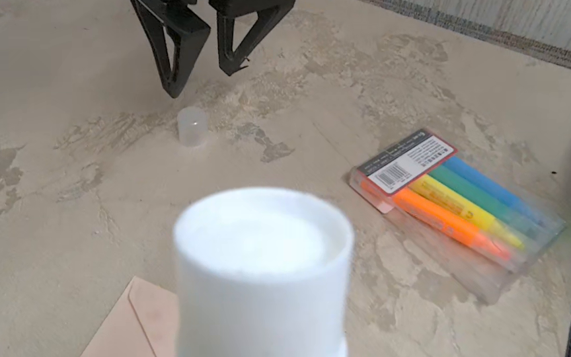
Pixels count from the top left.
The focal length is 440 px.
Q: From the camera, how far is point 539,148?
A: 17.1 in.
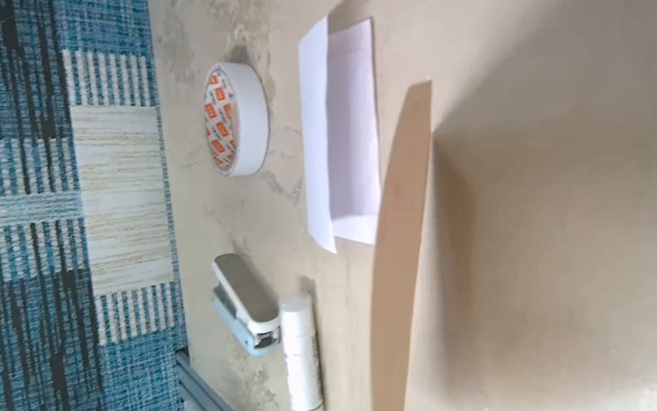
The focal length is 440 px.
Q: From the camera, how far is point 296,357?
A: 13.3 in.
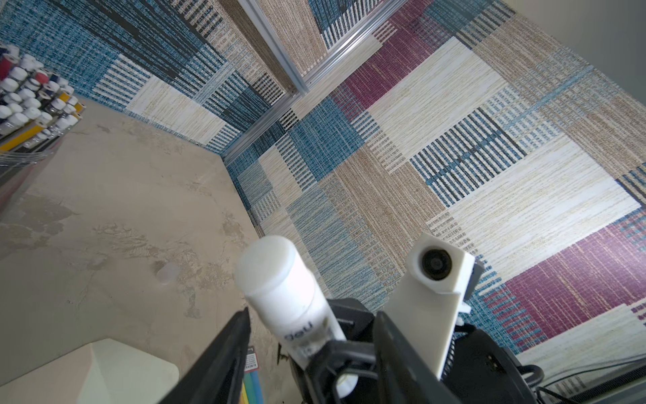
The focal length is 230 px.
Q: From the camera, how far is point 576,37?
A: 21.2 in.
